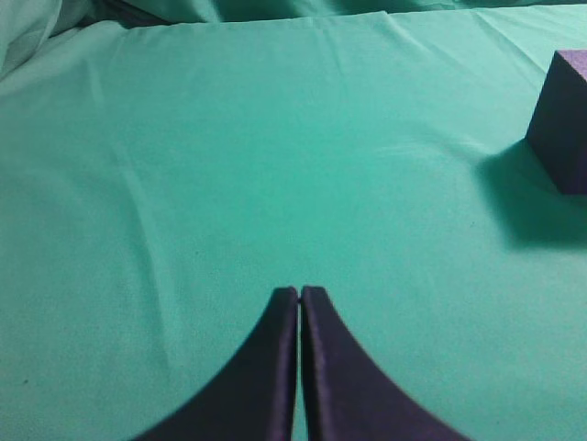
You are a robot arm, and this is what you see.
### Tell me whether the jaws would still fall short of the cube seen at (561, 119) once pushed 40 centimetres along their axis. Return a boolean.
False

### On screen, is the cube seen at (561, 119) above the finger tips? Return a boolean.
True

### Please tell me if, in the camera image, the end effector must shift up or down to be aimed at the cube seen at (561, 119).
Up

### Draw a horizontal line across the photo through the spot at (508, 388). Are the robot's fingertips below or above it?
Above

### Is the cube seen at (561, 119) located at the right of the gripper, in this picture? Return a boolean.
True

